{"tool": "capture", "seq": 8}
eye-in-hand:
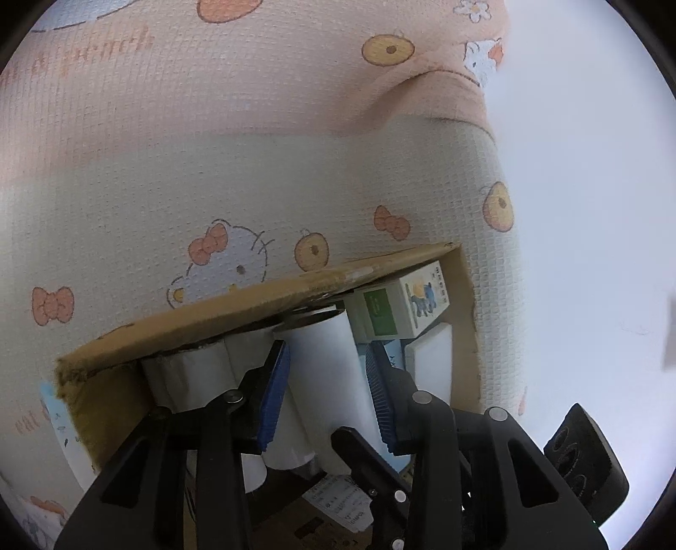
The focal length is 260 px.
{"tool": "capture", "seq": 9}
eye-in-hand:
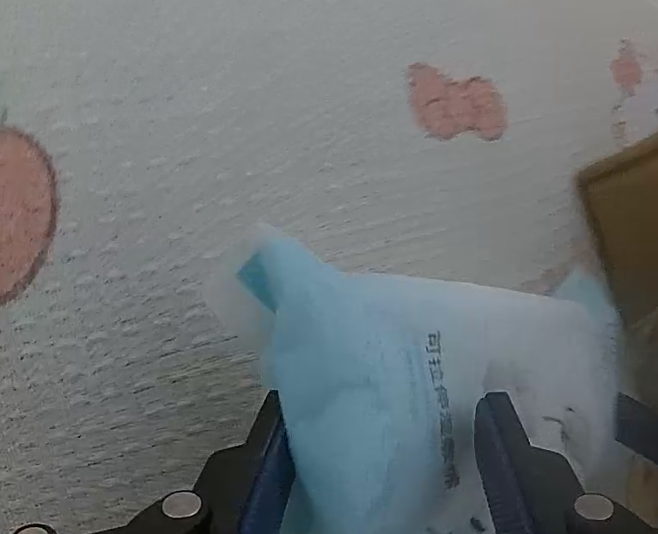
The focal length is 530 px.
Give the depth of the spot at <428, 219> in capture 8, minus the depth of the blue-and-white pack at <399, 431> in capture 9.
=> 183 millimeters
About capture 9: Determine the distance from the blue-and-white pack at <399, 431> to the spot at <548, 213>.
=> 169 millimeters
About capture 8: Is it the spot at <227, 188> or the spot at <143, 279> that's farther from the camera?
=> The spot at <227, 188>
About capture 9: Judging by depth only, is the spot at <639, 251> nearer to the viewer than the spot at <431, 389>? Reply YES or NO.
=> NO
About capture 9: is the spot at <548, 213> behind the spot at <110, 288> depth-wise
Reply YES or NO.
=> YES
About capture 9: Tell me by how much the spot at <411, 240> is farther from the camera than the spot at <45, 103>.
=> 52 millimeters
